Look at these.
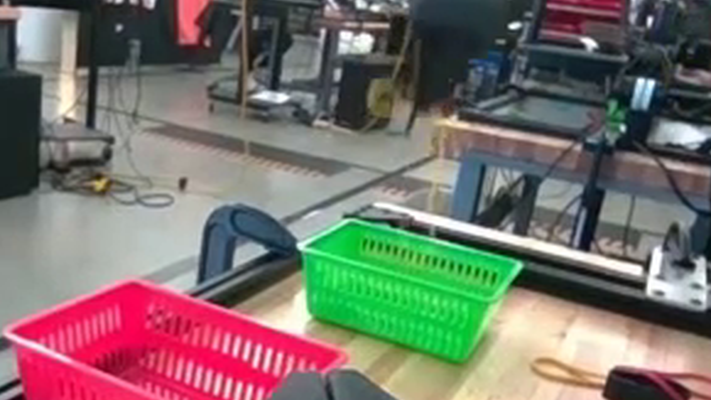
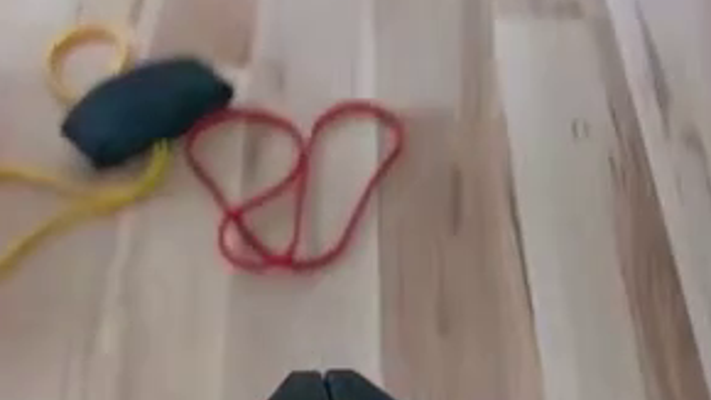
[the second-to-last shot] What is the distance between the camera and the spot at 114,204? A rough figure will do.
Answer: 3.8 m
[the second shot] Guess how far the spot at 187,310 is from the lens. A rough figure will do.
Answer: 0.2 m
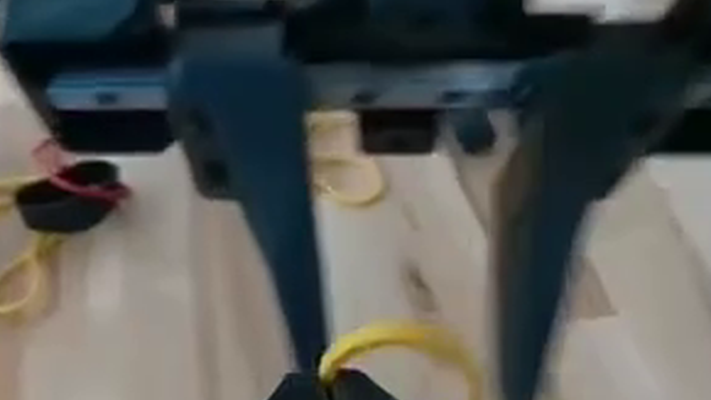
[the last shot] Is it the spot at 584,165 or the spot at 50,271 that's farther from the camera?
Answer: the spot at 50,271
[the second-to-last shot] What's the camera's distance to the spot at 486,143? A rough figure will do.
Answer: 0.3 m
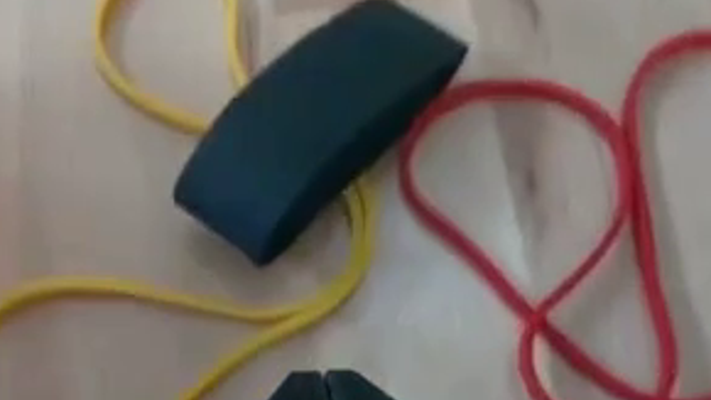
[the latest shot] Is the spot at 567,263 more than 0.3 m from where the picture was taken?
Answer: no
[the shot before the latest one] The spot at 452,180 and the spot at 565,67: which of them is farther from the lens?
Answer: the spot at 452,180
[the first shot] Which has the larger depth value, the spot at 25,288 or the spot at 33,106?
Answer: the spot at 33,106
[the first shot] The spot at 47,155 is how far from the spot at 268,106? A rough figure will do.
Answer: 1.9 m
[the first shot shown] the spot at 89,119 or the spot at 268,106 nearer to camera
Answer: the spot at 89,119
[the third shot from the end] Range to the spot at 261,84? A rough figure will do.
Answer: 0.3 m
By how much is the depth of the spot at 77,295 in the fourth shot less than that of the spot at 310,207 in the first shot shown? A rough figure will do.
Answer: 4.1 m
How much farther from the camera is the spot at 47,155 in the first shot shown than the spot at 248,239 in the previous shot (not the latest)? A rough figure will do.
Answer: 3.8 m
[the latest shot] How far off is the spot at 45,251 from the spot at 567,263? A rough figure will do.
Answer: 0.1 m
